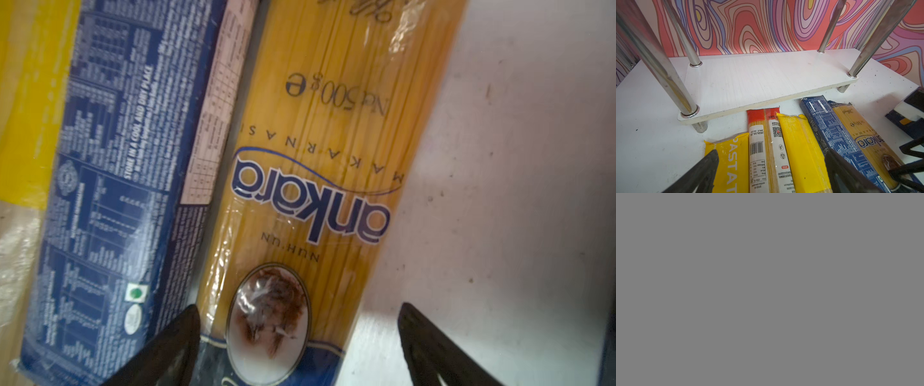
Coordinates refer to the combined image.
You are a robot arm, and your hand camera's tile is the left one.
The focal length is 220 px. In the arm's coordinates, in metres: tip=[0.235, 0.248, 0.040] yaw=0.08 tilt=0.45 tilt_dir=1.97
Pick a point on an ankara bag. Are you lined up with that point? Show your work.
Ankara bag: at (316, 166)
Going straight down, the gripper lands at: (293, 311)
Gap right in the image ~ 0.010 m
Gap up in the image ~ 0.060 m
Image right, in the arm's axes = (cos(yaw), sin(yaw)) = (cos(0.08), sin(0.08)) = (0.997, 0.080)
Image up, in the arm's axes = (-sin(yaw), cos(yaw)) = (-0.080, 0.997)
Move = gap right * image right + gap up * image up = 0.010 * (0.997, 0.080) + 0.060 * (-0.080, 0.997) = (0.005, 0.061) m
Target = tip + move = (0.235, 0.248) + (0.005, 0.061) = (0.240, 0.309) m
Distance to move = sqrt(0.005**2 + 0.061**2) = 0.061 m
Lined up (within 0.02 m)? 0.061 >= 0.02, so no
